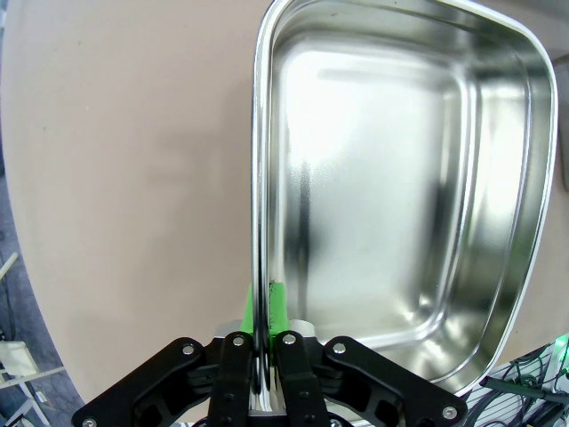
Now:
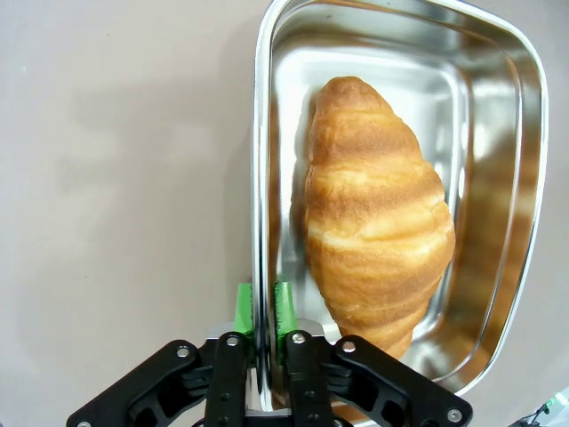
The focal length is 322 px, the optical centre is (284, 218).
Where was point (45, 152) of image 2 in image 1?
[103, 152]
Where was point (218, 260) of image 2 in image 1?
[196, 198]
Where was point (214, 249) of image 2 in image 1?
[193, 192]
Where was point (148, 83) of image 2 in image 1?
[152, 111]
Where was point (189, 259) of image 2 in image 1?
[181, 199]
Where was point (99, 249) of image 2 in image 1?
[134, 200]
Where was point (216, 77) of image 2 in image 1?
[184, 104]
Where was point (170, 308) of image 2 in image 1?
[173, 230]
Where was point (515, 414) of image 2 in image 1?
hidden
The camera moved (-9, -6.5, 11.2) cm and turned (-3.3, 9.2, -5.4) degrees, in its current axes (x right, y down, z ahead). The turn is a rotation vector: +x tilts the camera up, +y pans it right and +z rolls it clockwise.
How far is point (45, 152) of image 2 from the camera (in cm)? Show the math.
In image 1: (103, 152)
Lens distortion: too large to triangulate
Depth by eye ≈ 12.9 cm
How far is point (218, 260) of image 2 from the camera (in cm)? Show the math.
In image 1: (196, 198)
Lens distortion: small
Corrected for the turn = (196, 198) rotated by (3.3, -9.2, 5.4) degrees = (140, 166)
Parallax in y = 166 - 260 = -94 px
Pixels from centre = 166 - 218 = -52 px
Depth = (focal length · move down - pixels from centre · move ahead) / parallax = (322 · (-6.5) - (-52) · 11.2) / (-94) = (-2093 - (-582.4)) / (-94) = -1510.6 / (-94) = 16.1 cm
